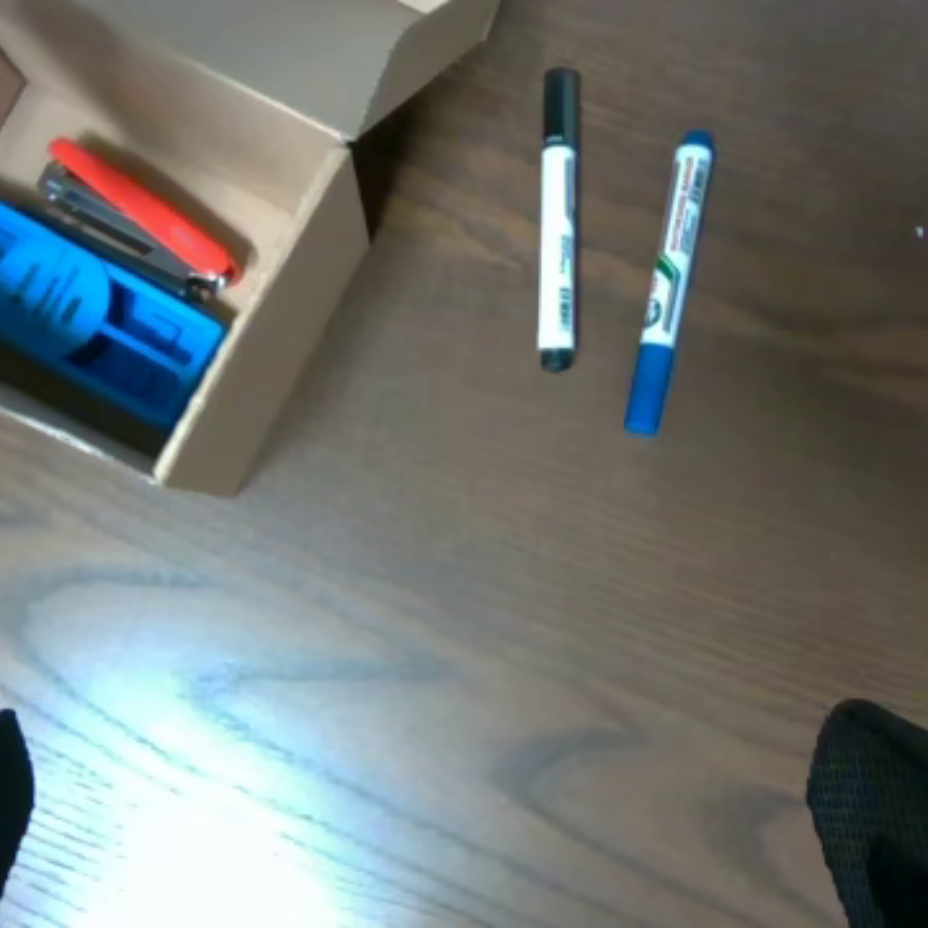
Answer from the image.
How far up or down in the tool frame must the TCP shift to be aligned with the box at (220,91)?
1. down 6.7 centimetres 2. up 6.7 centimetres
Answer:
2.
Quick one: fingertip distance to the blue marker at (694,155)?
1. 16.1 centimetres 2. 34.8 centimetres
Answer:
2.
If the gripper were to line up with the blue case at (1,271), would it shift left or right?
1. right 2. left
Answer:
2.
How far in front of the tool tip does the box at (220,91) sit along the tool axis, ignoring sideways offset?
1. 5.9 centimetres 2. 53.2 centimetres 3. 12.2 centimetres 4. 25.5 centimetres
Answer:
4.
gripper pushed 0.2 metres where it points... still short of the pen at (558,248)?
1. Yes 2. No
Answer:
1.
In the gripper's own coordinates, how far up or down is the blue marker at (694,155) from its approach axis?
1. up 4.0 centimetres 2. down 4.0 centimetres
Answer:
1.
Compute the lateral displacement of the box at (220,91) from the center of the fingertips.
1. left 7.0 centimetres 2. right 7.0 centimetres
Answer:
1.
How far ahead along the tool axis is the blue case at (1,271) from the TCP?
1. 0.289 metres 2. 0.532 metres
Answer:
1.
